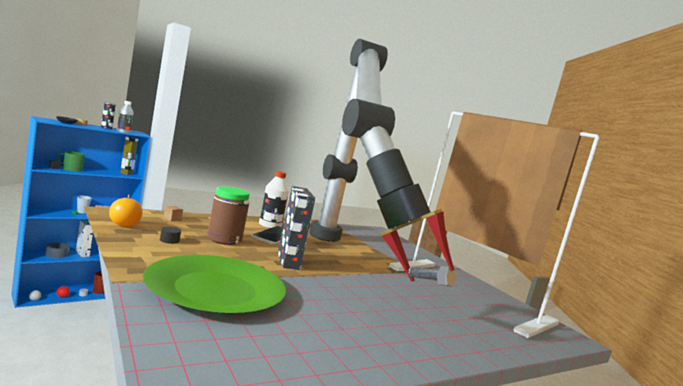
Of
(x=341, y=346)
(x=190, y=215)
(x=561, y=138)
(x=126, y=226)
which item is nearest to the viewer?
(x=341, y=346)

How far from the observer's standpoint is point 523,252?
925 mm

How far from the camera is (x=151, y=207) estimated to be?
237.8 centimetres

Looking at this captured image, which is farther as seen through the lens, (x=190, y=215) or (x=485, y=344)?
(x=190, y=215)

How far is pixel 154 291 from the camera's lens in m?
0.66

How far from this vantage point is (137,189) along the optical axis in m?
2.44

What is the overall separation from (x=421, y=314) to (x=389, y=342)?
0.17m

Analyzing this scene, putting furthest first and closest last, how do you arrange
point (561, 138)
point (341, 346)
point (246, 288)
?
point (561, 138), point (246, 288), point (341, 346)

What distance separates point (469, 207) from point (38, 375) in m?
1.79

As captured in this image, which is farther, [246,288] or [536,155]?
[536,155]

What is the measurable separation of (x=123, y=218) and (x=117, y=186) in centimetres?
171.7

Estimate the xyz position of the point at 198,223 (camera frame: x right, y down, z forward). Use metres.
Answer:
(-0.359, 0.076, 1.102)

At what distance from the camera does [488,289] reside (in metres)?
1.10

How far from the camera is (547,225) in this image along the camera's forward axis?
2.949 ft

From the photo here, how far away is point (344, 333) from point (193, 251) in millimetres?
385

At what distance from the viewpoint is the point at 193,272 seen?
79.1 centimetres

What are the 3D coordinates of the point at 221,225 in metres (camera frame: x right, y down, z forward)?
(-0.267, 0.072, 0.972)

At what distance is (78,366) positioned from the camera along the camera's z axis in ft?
6.03

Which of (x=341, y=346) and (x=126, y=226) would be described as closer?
(x=341, y=346)

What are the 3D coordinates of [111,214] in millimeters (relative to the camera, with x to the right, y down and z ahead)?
(-488, 45, 933)

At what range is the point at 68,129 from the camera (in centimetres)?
222.7

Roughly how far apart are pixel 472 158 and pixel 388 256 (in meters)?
0.35

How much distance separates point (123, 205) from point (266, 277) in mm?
367
